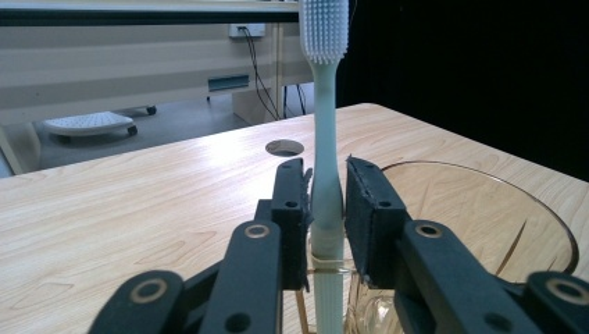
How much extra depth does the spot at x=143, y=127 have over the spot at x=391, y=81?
Approximately 60 cm
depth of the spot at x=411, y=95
Approximately 129 cm
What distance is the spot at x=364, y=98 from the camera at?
Approximately 155 cm
